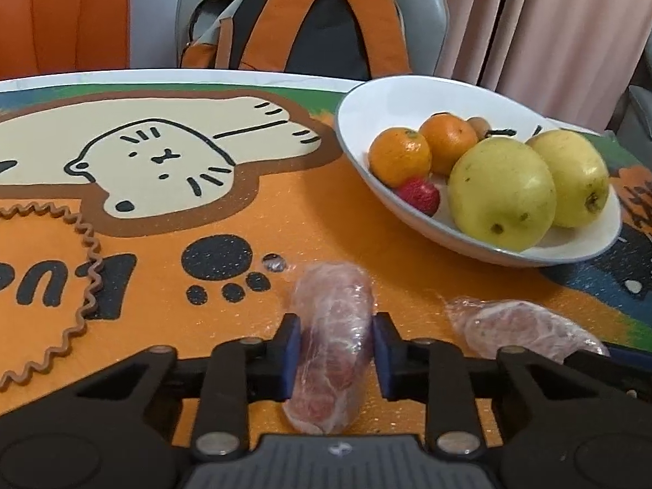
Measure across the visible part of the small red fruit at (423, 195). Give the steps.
Physical size ~ 2.3 cm
Edge pixels: (404, 183), (438, 205)
Size in the image = sqrt((438 - 404)**2 + (205 - 183)**2) = 40 px
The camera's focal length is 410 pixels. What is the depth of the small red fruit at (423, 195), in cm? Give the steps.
Depth = focal length * physical size / size in the image = 410 * 2.3 / 40 = 23.6 cm
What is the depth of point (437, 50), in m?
0.641
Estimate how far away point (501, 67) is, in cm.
143.6
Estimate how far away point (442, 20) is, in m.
0.623
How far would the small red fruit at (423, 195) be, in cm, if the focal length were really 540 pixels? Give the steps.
Depth = focal length * physical size / size in the image = 540 * 2.3 / 40 = 31.1 cm
